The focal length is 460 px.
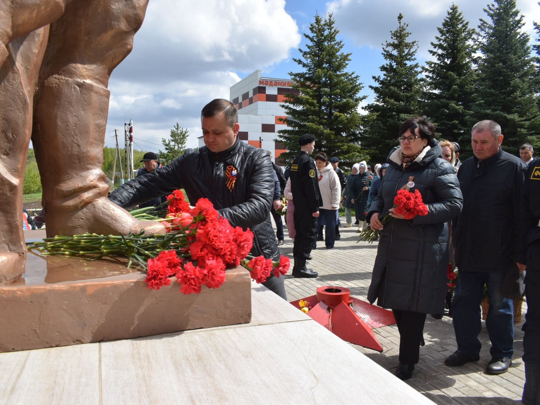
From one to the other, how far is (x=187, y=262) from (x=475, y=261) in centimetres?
282

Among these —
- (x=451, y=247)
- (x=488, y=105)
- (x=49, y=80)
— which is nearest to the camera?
(x=49, y=80)

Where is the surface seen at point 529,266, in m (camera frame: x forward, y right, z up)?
(3.23, 1.80, -0.45)

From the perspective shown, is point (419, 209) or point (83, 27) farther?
point (419, 209)

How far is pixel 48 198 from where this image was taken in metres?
2.45

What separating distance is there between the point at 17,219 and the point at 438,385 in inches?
122

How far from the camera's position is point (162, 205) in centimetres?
308

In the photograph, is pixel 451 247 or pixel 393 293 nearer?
pixel 393 293

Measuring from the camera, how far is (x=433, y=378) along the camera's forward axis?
141 inches

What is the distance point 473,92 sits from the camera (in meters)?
27.6

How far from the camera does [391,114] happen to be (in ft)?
98.6

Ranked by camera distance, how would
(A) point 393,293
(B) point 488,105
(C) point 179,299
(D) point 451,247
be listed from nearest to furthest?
(C) point 179,299, (A) point 393,293, (D) point 451,247, (B) point 488,105

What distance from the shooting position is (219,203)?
304 centimetres

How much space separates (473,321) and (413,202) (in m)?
1.38

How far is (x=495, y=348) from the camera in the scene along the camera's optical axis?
3.79 m

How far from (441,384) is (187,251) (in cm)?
243

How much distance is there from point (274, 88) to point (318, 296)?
47777mm

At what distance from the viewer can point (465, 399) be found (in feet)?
10.7

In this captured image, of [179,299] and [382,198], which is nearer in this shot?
[179,299]

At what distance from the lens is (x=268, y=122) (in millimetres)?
47665

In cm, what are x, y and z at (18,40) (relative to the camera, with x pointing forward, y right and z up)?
(208, -116, 74)

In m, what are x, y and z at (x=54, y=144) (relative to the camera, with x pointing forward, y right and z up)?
(2.40, -1.14, 0.31)

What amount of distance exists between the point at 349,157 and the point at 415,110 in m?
5.08
